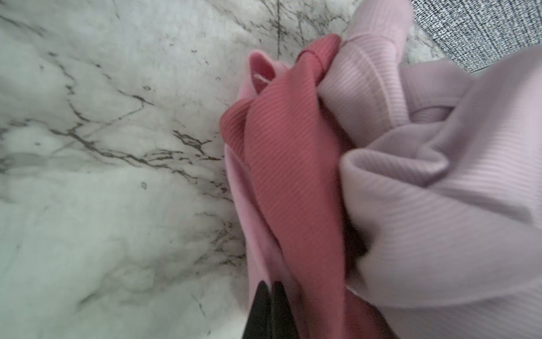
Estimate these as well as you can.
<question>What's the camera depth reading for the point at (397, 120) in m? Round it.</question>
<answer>approx. 0.09 m</answer>
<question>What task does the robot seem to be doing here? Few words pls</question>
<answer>handling or folding clothes</answer>
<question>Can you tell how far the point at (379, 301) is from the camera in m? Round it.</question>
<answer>approx. 0.07 m</answer>
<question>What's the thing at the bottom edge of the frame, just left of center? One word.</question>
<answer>gripper</answer>
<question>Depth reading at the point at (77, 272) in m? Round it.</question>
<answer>approx. 0.08 m</answer>
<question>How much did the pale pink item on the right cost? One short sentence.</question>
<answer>Can't tell its price from the photo.</answer>
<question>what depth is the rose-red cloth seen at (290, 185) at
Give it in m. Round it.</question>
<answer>approx. 0.08 m</answer>
